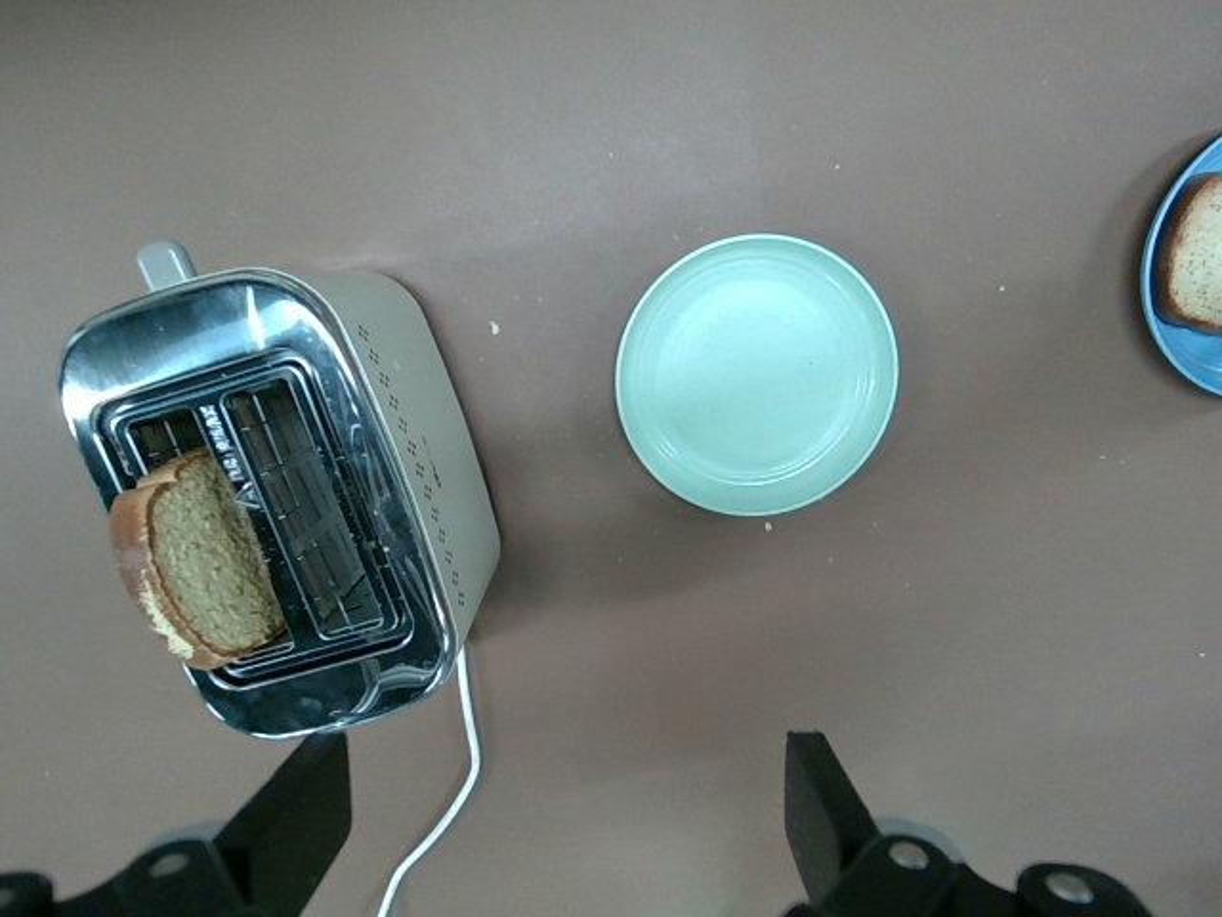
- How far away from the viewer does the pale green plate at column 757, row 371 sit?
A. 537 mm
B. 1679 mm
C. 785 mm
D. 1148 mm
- A
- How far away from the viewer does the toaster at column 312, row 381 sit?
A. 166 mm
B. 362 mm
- B
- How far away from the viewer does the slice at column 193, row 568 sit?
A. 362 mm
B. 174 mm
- A
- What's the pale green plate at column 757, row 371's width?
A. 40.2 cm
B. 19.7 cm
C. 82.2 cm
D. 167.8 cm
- B
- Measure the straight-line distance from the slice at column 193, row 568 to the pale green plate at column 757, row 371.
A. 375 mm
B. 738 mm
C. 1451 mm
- A
